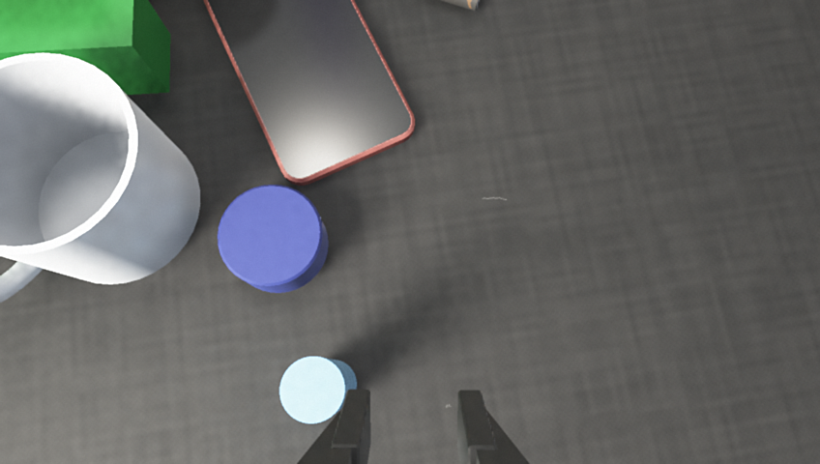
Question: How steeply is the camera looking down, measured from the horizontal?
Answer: About 77 deg

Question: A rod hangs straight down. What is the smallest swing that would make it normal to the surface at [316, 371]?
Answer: About 0 deg

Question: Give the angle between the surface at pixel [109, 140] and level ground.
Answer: About 0 deg

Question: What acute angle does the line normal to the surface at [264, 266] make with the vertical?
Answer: About 0 deg

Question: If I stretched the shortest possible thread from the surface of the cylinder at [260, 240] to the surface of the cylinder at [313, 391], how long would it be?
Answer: About 0.038 metres

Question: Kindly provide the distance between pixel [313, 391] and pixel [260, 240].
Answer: About 0.086 metres

